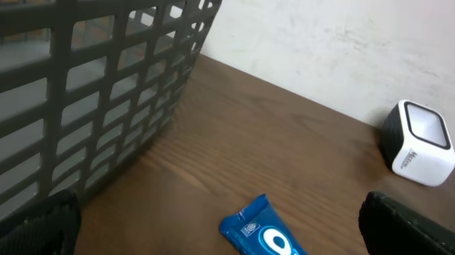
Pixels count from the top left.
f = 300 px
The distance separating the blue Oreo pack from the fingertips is 0.200 m.
